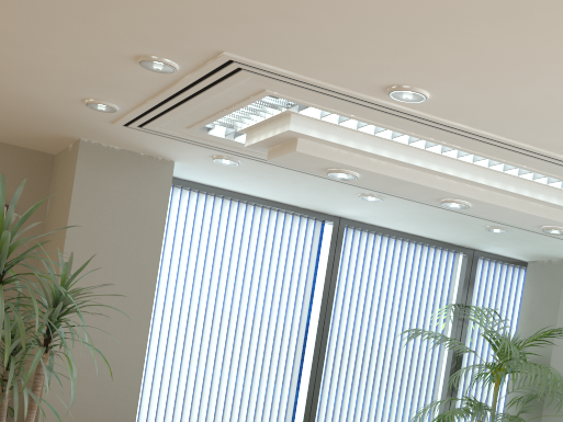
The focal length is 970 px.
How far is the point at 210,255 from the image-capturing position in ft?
29.8

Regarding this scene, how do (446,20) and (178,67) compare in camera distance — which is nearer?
(446,20)

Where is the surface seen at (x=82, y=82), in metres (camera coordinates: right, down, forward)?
(-1.23, -0.78, 6.28)

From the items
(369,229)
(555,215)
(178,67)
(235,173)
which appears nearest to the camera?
(178,67)

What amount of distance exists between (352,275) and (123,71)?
438 centimetres

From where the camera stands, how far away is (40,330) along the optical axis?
161 inches

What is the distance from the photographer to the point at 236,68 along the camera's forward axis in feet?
17.9

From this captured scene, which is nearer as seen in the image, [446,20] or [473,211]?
[446,20]

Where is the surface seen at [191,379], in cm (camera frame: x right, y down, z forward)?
(-84, 155, 887)

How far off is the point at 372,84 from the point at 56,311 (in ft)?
7.65

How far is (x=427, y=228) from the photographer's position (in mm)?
9433

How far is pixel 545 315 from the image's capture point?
9.95m

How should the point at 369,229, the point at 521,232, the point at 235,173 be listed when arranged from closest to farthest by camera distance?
the point at 235,173
the point at 521,232
the point at 369,229

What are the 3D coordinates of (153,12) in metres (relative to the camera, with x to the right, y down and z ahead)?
(-0.61, -0.92, 4.86)

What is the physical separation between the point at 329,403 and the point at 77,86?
4.44m

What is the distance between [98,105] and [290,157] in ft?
4.35

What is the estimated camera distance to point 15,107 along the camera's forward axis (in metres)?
7.23

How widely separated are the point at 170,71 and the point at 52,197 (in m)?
3.24

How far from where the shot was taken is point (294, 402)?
30.7ft

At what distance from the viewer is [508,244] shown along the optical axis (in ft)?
31.6

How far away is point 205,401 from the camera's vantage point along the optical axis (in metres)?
8.92

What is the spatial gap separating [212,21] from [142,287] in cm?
357

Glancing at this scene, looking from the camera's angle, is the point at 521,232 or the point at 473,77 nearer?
the point at 473,77
